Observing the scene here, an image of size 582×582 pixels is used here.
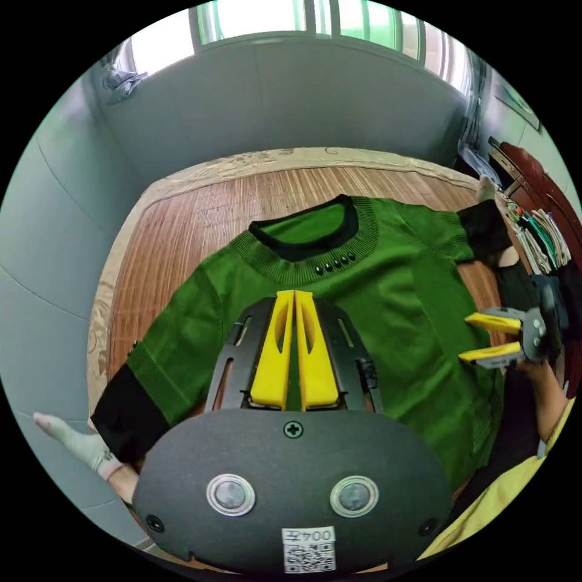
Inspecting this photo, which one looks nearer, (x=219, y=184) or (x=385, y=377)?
(x=385, y=377)

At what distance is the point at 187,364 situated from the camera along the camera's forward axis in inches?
9.19

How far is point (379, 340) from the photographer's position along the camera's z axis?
24.0cm

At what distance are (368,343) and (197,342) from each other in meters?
0.27

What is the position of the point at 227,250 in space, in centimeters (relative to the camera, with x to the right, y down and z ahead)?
(-12.7, -9.1, 31.0)

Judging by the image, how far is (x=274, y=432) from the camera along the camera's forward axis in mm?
45

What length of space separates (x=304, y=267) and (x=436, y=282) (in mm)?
268

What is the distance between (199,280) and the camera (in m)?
0.28

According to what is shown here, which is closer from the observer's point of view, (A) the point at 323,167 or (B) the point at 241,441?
(B) the point at 241,441

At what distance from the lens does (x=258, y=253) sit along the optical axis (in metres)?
0.30

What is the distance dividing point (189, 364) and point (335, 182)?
0.53 m

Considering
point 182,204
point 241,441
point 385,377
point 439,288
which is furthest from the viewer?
point 182,204

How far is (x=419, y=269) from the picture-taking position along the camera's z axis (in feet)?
0.93

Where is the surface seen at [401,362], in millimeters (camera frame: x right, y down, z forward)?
(168, 101, 224)

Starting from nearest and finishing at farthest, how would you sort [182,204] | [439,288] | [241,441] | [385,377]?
1. [241,441]
2. [385,377]
3. [439,288]
4. [182,204]

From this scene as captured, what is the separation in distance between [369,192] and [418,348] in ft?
1.27

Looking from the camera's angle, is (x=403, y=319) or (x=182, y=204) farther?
(x=182, y=204)

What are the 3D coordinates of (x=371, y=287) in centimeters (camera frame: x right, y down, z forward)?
(13.2, -1.6, 27.2)

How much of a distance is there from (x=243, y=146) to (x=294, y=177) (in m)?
0.30

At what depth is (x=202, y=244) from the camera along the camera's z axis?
327 mm

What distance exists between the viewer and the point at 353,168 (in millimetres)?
422

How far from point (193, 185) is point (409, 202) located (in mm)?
648

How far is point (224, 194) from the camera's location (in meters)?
0.39
